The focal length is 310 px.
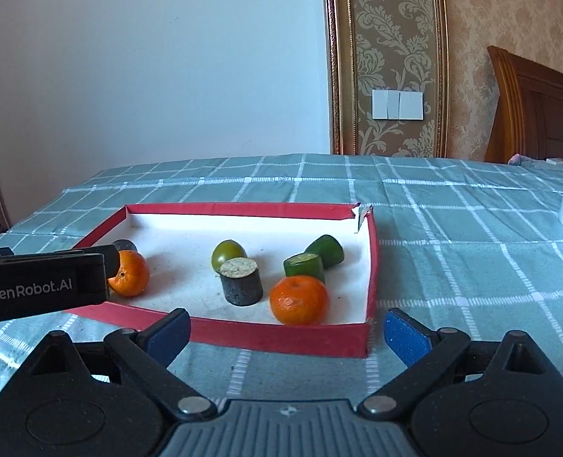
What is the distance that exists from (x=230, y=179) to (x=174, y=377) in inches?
20.59

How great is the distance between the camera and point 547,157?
904 mm

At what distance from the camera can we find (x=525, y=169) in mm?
589

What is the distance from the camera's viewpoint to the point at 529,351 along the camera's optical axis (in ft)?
0.208

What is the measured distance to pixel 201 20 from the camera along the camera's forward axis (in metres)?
0.742

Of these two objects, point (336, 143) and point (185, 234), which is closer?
point (185, 234)

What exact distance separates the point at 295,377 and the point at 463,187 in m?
0.450

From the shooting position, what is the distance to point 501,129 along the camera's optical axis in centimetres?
87.9

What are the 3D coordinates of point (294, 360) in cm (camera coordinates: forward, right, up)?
(20.9, 0.9, -9.2)

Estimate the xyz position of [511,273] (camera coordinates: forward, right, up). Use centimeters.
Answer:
(26.7, 24.2, -4.6)

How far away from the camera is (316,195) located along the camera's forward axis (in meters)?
0.481

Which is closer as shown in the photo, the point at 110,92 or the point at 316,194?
the point at 316,194

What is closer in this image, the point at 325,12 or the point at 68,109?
the point at 325,12

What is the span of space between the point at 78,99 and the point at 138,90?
0.215 m

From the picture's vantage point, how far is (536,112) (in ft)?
2.769

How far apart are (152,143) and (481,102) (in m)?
1.140

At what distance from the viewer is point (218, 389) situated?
7.42 inches
